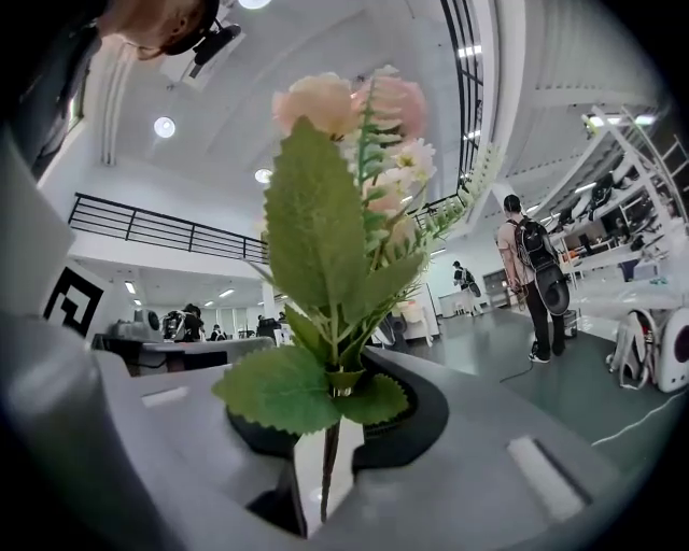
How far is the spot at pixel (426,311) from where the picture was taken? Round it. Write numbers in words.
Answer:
three hundred fourteen centimetres
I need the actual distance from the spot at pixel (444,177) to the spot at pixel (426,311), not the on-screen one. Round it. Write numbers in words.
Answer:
five hundred fifty-four centimetres
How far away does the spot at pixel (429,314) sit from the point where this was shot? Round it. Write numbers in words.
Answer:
three hundred eleven centimetres
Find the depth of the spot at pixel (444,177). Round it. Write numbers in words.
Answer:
five hundred thirty-three centimetres
